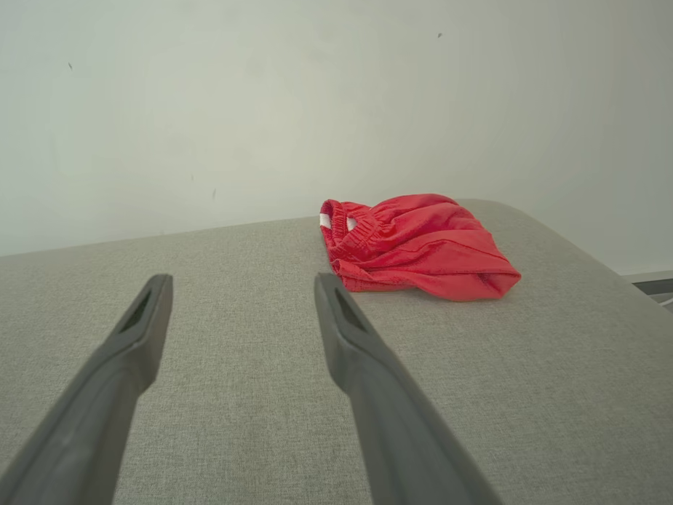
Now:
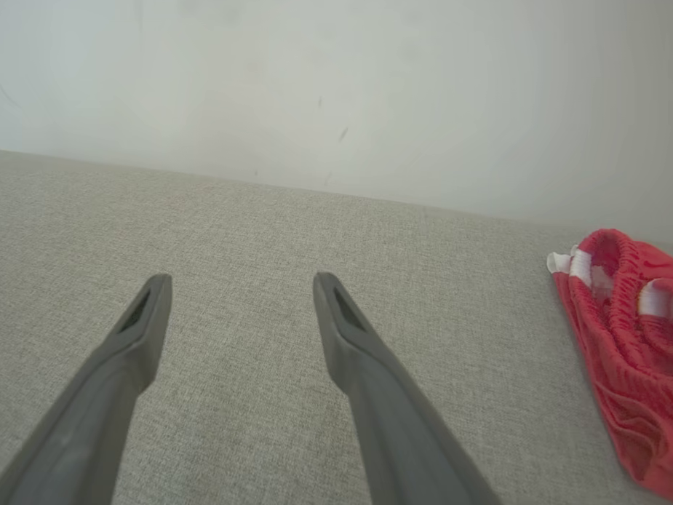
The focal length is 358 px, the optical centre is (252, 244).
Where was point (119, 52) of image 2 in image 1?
[42, 173]
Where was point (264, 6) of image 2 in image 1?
[141, 128]
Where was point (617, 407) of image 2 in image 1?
[335, 266]
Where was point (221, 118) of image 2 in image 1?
[128, 202]
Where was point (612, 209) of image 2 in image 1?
[381, 198]
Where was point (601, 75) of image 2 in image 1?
[338, 129]
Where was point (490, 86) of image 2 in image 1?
[285, 147]
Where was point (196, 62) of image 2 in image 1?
[102, 169]
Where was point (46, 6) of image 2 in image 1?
out of view
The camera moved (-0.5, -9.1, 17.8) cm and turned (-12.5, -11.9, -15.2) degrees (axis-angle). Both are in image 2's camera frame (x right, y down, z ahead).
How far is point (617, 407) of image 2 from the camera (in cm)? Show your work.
In image 1: (335, 266)
Lens distortion: too large to triangulate
Depth by eye ≈ 14.4 cm
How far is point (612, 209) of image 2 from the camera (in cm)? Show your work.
In image 1: (381, 198)
Lens distortion: too large to triangulate
Depth by eye ≈ 36.4 cm
